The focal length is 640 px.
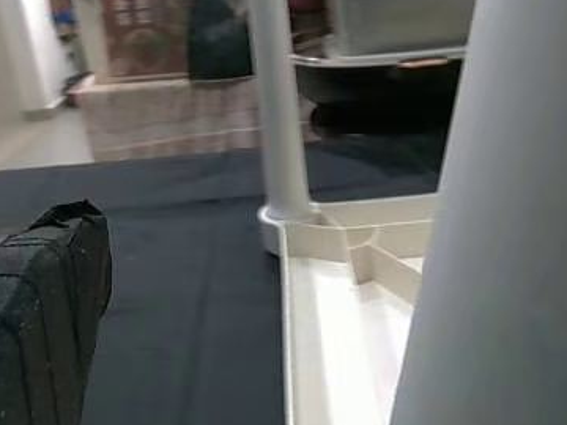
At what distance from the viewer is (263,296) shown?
56.0cm

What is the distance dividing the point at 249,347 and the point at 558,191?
447 mm

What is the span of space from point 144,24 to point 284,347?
0.960 m

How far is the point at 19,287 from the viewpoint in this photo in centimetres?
7.4

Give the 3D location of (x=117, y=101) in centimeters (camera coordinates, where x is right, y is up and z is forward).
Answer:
(-34.8, 23.2, 130.4)

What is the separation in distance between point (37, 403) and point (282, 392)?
393 mm

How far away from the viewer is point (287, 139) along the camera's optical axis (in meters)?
0.578

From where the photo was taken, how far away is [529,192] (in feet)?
0.243

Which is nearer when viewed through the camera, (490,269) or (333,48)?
(490,269)

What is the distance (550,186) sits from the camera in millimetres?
71

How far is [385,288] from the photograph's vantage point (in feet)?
1.666

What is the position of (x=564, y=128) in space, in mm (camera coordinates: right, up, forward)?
(30, 9, 69)

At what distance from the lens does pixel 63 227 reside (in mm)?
88

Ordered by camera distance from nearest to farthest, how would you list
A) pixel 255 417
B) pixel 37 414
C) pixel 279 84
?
pixel 37 414 → pixel 255 417 → pixel 279 84

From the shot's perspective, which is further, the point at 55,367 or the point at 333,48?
the point at 333,48

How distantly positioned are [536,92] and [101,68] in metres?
1.364

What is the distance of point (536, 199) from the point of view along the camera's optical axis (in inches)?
2.88

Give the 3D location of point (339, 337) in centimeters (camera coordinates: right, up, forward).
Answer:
(3.8, -8.6, 45.2)

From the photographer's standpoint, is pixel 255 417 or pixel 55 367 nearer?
pixel 55 367

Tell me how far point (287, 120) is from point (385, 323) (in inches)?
8.04

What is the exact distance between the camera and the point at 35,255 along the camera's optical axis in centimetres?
7.9

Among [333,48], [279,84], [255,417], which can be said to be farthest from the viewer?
[333,48]

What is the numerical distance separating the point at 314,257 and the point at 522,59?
0.481 meters
